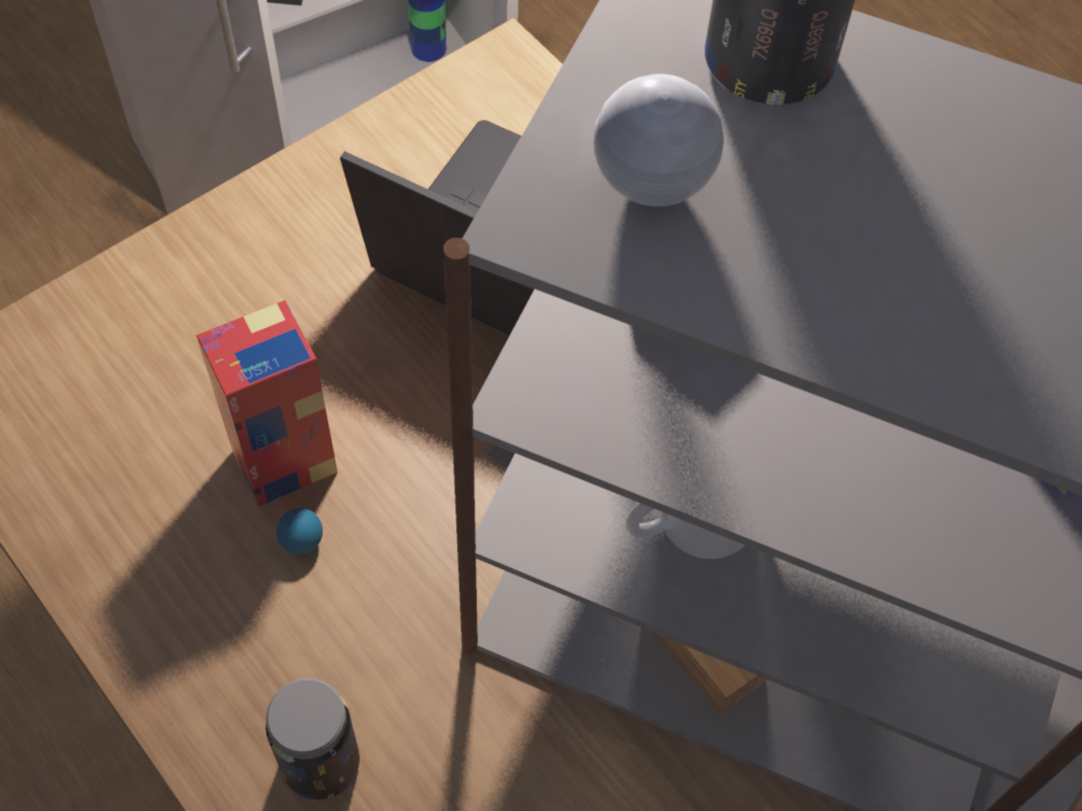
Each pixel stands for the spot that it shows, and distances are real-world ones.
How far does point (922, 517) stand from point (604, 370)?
21.6cm

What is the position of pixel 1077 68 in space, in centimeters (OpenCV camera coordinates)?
(91.3, -57.5, 257.2)

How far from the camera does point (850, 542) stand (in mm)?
906

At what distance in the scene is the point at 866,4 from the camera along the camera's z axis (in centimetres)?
263.3

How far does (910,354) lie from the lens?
754mm

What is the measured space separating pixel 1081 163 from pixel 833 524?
25.2 cm

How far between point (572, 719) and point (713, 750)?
11.8 centimetres

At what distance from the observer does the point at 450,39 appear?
2554 mm

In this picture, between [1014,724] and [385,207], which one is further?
[385,207]

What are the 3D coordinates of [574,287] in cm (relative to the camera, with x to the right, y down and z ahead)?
(1.7, -6.0, 76.8)

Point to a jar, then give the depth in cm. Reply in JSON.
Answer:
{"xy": [312, 739], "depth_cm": 110.6}

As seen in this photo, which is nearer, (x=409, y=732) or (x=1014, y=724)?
(x=1014, y=724)

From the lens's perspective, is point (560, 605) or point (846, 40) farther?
point (560, 605)

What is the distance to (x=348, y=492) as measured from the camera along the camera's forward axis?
1340 mm

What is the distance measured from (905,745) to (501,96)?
77.1cm

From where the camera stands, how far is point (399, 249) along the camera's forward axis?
137.7 centimetres

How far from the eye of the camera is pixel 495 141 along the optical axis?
1.527 m

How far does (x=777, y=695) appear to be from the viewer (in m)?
1.245

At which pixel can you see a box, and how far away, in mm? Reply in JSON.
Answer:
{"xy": [270, 401], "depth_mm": 1199}
